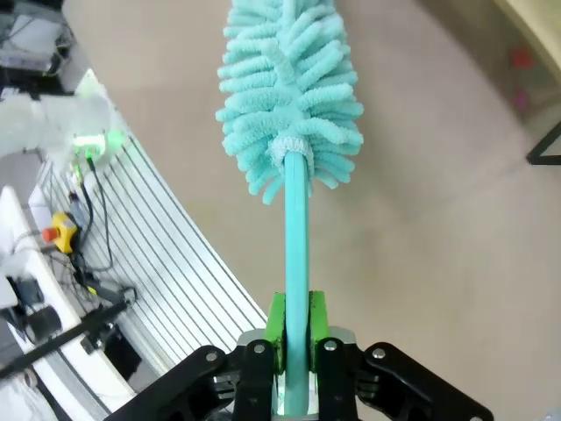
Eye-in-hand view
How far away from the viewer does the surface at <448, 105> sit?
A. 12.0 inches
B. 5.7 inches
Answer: A
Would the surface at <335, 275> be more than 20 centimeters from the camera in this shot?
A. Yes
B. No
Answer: A
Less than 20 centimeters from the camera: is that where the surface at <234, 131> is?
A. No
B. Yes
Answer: B
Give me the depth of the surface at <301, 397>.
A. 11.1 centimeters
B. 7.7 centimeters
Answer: A
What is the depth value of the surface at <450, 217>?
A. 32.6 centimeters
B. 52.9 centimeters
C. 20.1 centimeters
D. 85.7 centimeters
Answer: A
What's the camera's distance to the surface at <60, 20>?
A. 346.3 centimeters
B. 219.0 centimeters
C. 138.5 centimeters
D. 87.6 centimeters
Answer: C
